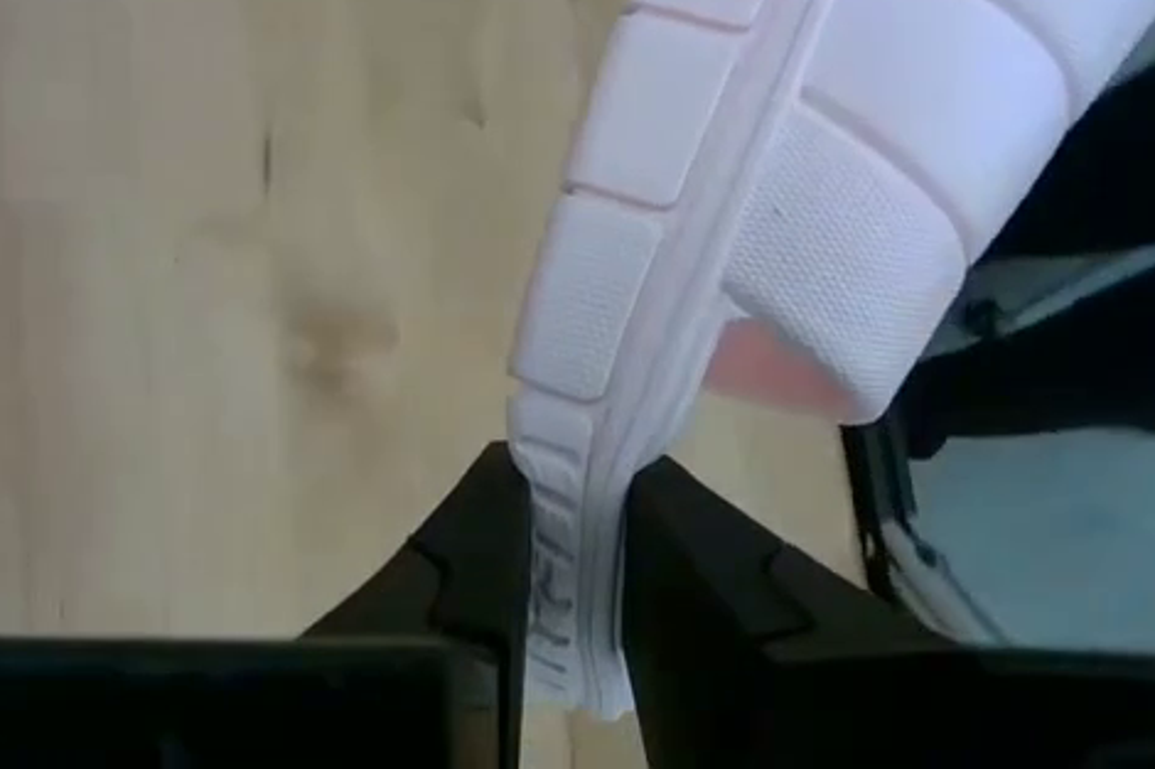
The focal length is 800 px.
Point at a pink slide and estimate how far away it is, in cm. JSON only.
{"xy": [878, 33], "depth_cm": 9.2}
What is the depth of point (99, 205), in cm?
29.9
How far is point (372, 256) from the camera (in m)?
0.319
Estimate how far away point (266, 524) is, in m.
0.294
